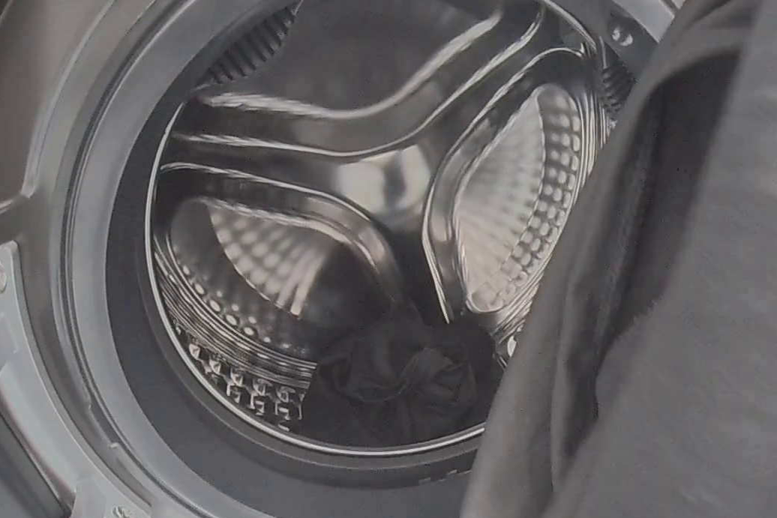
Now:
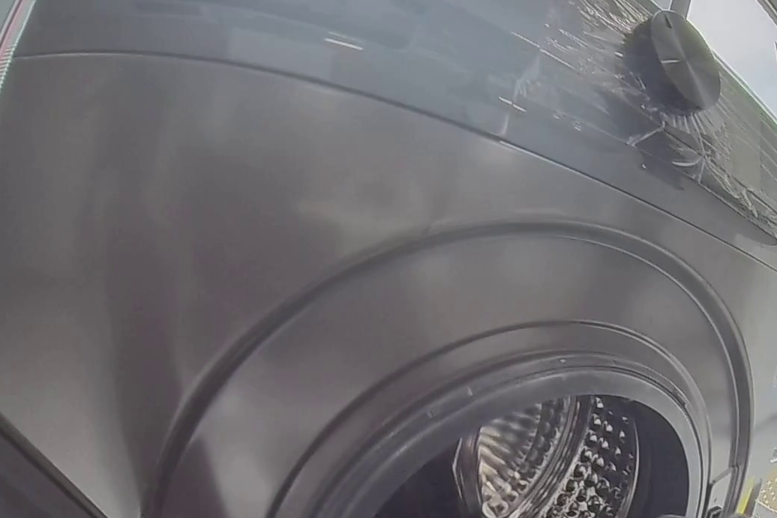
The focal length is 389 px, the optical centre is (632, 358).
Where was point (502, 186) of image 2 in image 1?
out of view
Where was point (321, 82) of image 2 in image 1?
out of view
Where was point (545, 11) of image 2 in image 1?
out of view
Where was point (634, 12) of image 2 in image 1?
out of view
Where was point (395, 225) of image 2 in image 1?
out of view
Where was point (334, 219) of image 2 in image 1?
out of view
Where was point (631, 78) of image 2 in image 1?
out of view
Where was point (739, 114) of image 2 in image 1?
out of view
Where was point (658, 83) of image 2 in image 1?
out of view
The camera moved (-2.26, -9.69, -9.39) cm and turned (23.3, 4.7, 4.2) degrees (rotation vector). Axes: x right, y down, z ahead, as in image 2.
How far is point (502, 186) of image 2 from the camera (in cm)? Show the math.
Match in image 1: out of view, so can't triangulate
Depth by eye ≈ 14.6 cm
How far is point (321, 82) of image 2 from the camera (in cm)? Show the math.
Match in image 1: out of view, so can't triangulate
Depth by eye ≈ 8.8 cm
